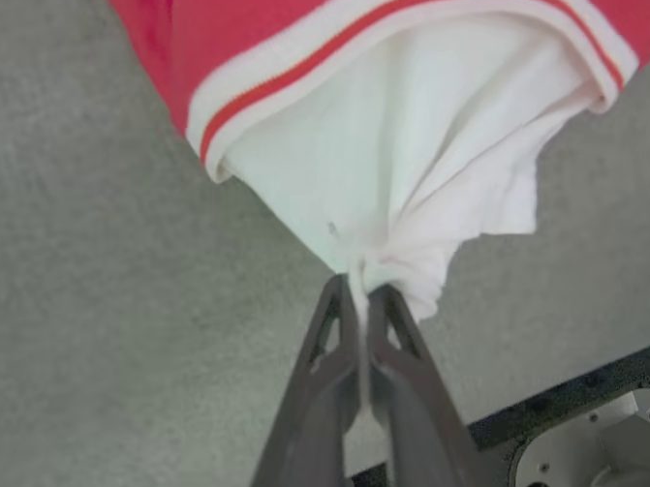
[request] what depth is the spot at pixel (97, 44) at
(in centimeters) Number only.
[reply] 15.9
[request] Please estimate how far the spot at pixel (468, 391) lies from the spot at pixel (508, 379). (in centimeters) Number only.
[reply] 1.8
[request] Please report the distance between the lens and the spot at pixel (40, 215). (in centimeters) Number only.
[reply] 16.4
